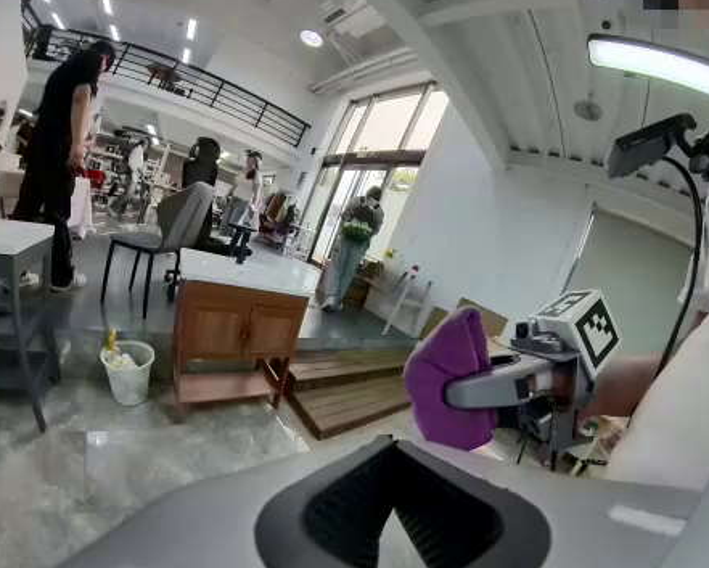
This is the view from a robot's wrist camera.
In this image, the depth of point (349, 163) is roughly 578 cm.
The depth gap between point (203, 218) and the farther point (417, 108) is 289 cm.
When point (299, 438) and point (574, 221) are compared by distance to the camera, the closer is point (299, 438).
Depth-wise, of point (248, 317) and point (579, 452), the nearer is point (248, 317).
